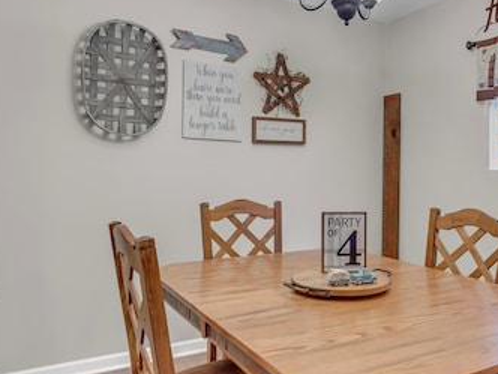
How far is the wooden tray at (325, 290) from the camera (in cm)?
161.4
